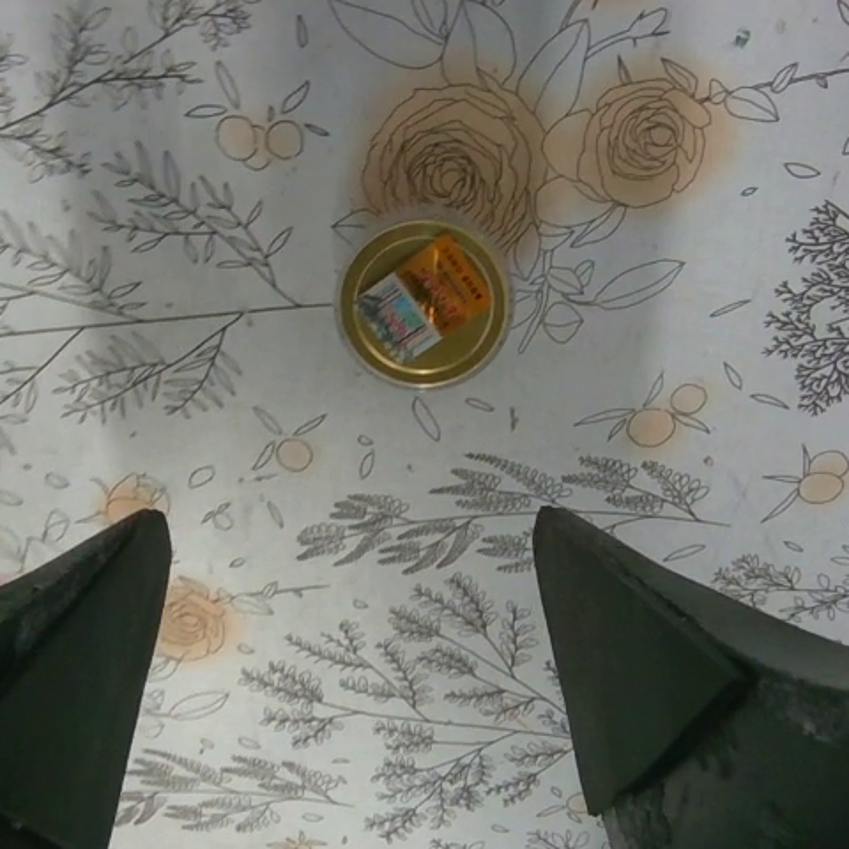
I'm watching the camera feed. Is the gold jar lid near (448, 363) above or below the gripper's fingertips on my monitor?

In the shot, the gold jar lid near (448, 363) is above the gripper's fingertips.

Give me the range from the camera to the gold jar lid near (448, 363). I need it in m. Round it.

Seen from the camera, the gold jar lid lies at a depth of 0.17 m.

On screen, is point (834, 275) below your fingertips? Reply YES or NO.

NO.

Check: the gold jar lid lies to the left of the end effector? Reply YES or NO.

NO.

